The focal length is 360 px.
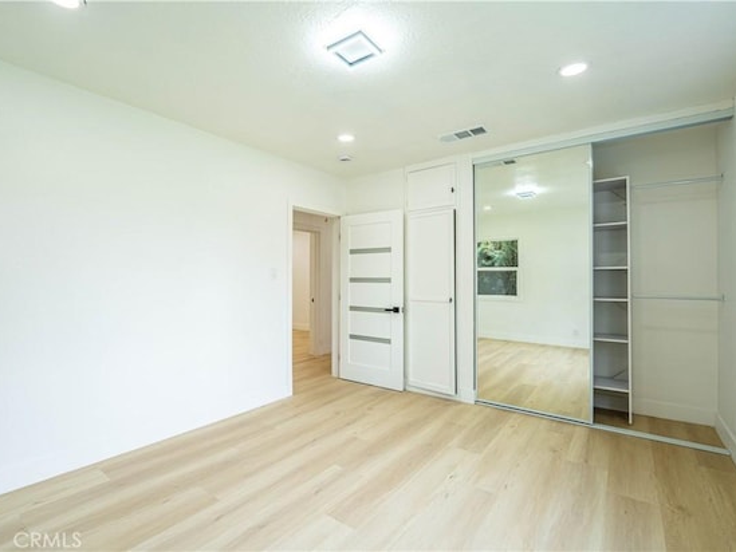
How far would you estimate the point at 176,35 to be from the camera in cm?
197

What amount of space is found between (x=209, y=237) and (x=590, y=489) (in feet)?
11.6

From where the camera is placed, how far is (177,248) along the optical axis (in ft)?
10.0

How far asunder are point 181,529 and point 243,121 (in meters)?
2.99

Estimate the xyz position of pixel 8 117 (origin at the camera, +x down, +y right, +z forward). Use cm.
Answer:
(-103, -233, 218)

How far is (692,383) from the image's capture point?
354cm

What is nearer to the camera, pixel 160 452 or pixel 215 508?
pixel 215 508

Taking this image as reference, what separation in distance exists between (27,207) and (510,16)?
3145 mm

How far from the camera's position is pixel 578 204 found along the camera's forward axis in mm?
3649

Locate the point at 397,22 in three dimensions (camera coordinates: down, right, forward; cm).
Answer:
(-135, 15, 193)

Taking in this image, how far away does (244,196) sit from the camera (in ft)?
12.0

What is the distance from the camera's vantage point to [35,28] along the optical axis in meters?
1.89

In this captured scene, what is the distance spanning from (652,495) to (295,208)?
3.94m

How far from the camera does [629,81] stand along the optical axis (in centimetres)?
262

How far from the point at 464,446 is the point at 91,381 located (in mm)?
2908

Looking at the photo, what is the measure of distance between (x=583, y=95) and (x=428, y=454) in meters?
2.98

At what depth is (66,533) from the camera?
181 centimetres

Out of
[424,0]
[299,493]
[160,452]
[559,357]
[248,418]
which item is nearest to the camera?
[424,0]

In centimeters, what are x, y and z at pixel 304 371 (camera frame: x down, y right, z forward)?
(142, -95, 526)

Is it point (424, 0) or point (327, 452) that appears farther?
point (327, 452)

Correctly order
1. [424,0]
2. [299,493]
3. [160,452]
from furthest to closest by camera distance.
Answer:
[160,452], [299,493], [424,0]

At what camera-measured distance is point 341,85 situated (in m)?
2.53

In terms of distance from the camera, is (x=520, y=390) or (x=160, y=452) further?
(x=520, y=390)
